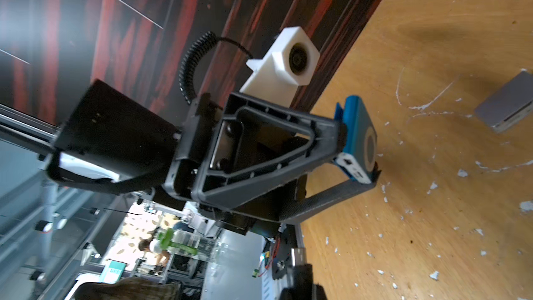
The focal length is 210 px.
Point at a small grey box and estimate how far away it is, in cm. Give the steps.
Pixel: (526, 93)
Endpoints: (503, 85), (526, 115)
Span in the image = sqrt((526 - 503)**2 + (115 - 85)**2) = 38 px
Physical span ~ 2.9 cm
Depth = focal length * physical span / span in the image = 210 * 2.9 / 38 = 16.0 cm
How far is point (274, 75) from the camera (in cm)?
15.8
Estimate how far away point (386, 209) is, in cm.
24.3
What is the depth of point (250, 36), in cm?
53.1
